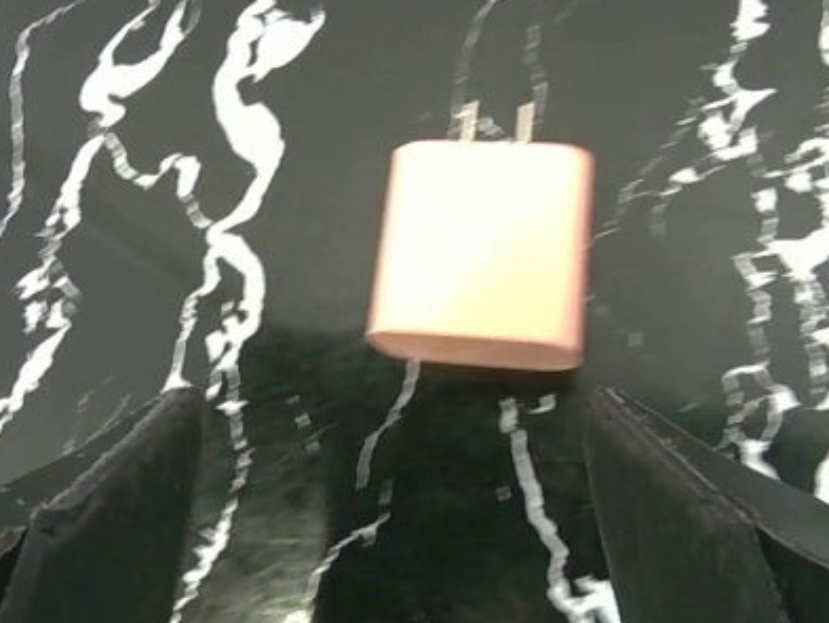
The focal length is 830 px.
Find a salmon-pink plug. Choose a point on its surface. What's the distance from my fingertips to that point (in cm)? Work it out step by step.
Where the fingertips would meet: pixel (390, 410), depth ≈ 14.9 cm
Salmon-pink plug: pixel (484, 250), depth ≈ 16.5 cm
Ahead = object depth − fingertip depth = 16.5 − 14.9 = 1.6 cm
Right of the fingertips ≈ 1.8 cm
Down from the fingertips ≈ -3.0 cm
Straight-line distance = √(ahead² + right² + down²) = √(1.6² + 1.8² + (-3.0)²) = 3.8 cm
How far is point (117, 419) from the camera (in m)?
0.202
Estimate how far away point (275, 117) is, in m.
0.216
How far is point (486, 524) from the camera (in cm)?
17.7
